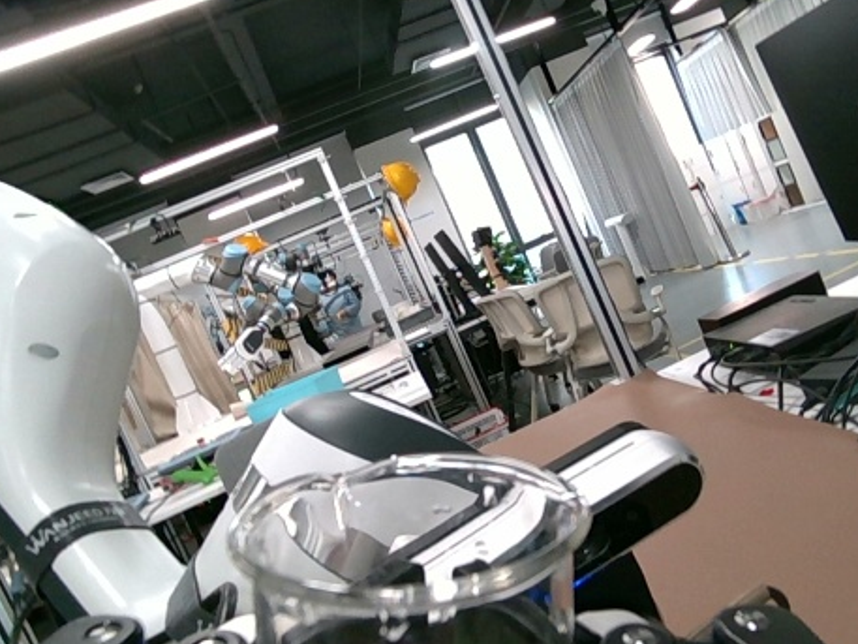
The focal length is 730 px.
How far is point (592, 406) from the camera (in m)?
1.29
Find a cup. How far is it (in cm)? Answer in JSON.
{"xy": [415, 613], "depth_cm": 9.7}
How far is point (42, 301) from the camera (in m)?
0.40
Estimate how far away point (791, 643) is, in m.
0.10
